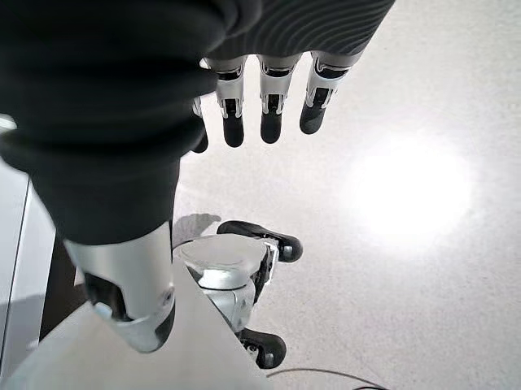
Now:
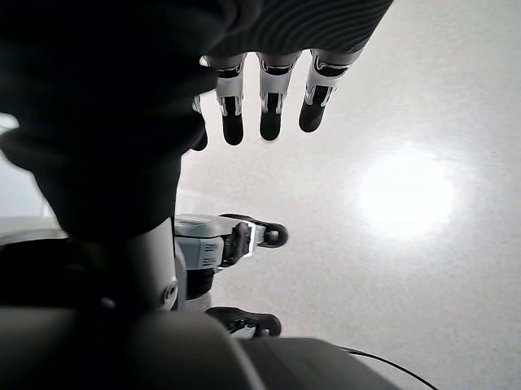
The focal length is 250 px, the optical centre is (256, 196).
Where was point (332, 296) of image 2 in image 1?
[344, 322]
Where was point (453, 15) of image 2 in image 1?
[509, 16]
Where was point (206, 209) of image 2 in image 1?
[212, 213]
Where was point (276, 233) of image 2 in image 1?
[289, 248]
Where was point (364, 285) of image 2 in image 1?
[381, 313]
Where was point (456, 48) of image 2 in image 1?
[510, 54]
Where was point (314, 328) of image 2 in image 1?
[322, 354]
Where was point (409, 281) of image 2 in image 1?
[432, 314]
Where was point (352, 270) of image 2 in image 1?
[368, 295]
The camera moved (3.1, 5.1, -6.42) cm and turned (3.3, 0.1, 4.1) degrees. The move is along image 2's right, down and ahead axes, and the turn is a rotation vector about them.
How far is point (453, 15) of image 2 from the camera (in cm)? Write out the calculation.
Match in image 1: (509, 16)
Lens distortion: too large to triangulate
Estimated depth ≈ 61.4 cm
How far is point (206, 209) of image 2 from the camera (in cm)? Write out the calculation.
Match in image 1: (212, 213)
Lens distortion: small
Corrected for the turn = (212, 213) rotated by (-3.3, -0.1, -4.1) degrees = (213, 231)
Disparity in y = 231 - 209 = 22 px
Pixels from centre = 231 - 196 = 35 px
Depth = (focal length * move down - pixels from centre * move ahead) / disparity = (250 * 5.1 - 35 * (-6.42)) / 22 = (1275 - (-224.7)) / 22 = 1499.7 / 22 = 68.2 cm
